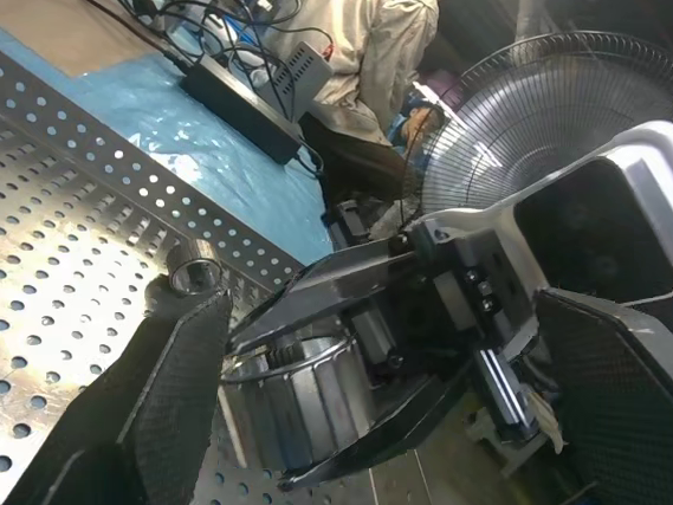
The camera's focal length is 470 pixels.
What's farther from the viewpoint: the point at (584, 226) or the point at (182, 192)? Tell me briefly. That would be the point at (182, 192).
For the point at (174, 46) and the point at (427, 258), whose distance to the camera is larger? Tell me briefly. The point at (174, 46) is deeper.
I wonder if the point at (102, 147) is further away from the camera than the point at (535, 221). Yes or no? yes
Tell me how far into the scene the point at (357, 336) sits, measured from the camera. Tell me briefly. The point at (357, 336) sits about 0.161 metres away.
How far off is the point at (427, 258) from the point at (182, 192)? Tell me briefly. My estimate is 0.266 metres.
If I drew a straight line from the point at (357, 336) to the point at (584, 226), how long would it be? Tell me briefly. They're about 0.079 metres apart.
How far apart are the point at (102, 147) and the point at (174, 46) in real space, point to point? Tell me briefly. Somewhere around 0.562 metres.
